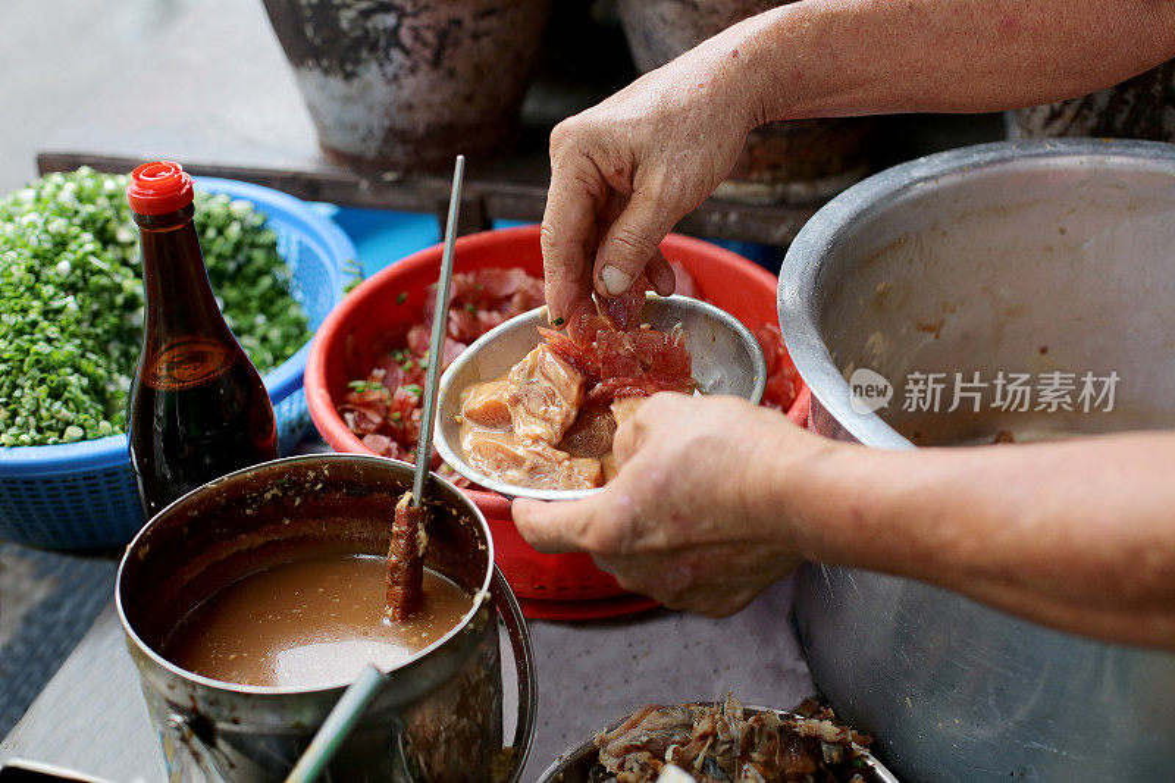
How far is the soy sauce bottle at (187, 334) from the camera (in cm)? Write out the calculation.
Endpoints: (135, 170), (214, 480)
True size ~ 16.3 cm
Size in the image = sqrt((214 - 135)**2 + (480 - 170)**2) = 320 px
Focal length ~ 2000 px
Distance from the camera = focal length * true size / size in the image = 2000 * 16.3 / 320 = 101.9 cm
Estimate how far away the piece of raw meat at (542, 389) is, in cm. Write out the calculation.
Endpoints: (544, 343), (544, 444)
True size ~ 5.3 cm
Size in the image = 444 - 343 = 101 px
Distance from the camera = focal length * true size / size in the image = 2000 * 5.3 / 101 = 105.0 cm
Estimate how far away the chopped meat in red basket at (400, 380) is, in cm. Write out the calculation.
Endpoints: (485, 268), (408, 461)
True size ~ 12.6 cm
Size in the image = sqrt((485 - 408)**2 + (461 - 268)**2) = 208 px
Distance from the camera = focal length * true size / size in the image = 2000 * 12.6 / 208 = 121.2 cm
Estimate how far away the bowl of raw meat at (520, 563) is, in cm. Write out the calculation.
Endpoints: (307, 408), (807, 408)
True size ~ 30.4 cm
Size in the image = 807 - 307 = 500 px
Distance from the camera = focal length * true size / size in the image = 2000 * 30.4 / 500 = 121.6 cm
